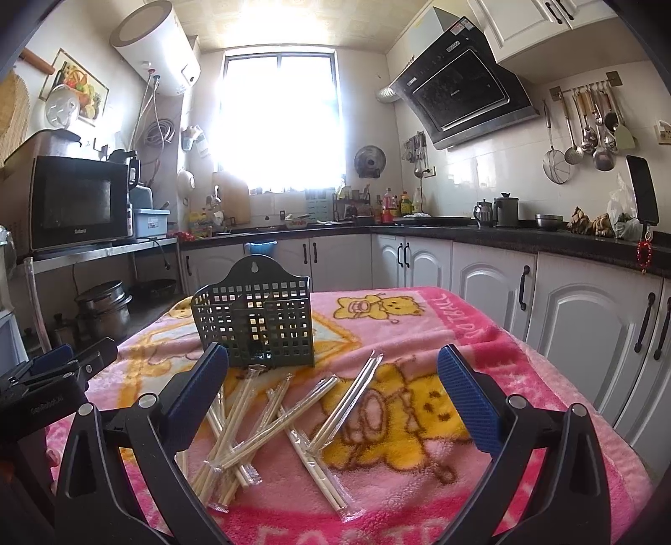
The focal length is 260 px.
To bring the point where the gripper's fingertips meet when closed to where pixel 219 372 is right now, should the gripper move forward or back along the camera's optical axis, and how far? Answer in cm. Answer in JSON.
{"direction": "back", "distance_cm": 3.2}

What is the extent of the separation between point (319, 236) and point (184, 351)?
50.24 inches

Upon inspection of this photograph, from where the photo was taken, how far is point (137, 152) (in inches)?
49.57

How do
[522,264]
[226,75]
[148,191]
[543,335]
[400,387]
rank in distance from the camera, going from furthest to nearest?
[226,75]
[148,191]
[522,264]
[543,335]
[400,387]

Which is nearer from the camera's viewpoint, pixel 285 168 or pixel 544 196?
pixel 544 196

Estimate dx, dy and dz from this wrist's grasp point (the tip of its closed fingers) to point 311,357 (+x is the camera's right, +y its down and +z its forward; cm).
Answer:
(-3.2, 8.4, 23.3)

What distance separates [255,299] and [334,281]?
1.284 m

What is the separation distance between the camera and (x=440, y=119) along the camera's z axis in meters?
1.342

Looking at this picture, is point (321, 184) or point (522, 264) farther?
point (321, 184)

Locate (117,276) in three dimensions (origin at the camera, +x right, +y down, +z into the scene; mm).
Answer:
(-1297, 3, 1147)

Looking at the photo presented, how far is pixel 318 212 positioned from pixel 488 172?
136.6 cm

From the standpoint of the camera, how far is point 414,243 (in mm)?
1184

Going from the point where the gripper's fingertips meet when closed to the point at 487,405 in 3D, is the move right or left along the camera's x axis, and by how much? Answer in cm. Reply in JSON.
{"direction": "right", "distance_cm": 4.8}

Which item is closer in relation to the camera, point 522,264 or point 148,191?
point 522,264

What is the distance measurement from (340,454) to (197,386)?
0.181 metres

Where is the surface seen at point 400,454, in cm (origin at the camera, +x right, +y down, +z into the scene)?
(6.2, 16.4, 18.8)

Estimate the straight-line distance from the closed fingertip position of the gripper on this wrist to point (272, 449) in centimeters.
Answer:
16.1

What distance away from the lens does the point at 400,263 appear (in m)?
1.337

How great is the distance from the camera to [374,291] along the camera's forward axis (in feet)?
2.456

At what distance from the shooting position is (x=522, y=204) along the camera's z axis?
1.022 meters

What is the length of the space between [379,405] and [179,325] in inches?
19.64

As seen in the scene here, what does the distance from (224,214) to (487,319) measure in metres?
1.977

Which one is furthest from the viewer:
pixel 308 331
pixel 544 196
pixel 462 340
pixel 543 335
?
pixel 544 196

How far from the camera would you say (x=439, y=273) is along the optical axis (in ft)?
3.275

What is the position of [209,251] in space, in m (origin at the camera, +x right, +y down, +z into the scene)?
(-0.766, -0.148, 1.464)

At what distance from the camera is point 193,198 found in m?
1.826

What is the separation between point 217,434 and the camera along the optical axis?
0.201 metres
